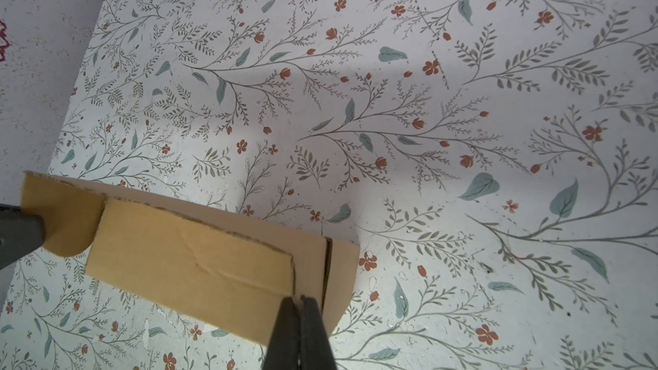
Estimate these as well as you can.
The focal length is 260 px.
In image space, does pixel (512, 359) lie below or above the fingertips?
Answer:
Below.
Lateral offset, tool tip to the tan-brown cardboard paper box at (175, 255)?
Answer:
Left by 6.7 centimetres.
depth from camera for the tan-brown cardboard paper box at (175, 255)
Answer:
14.1 centimetres.
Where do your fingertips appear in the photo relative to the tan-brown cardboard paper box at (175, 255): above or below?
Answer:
Below.
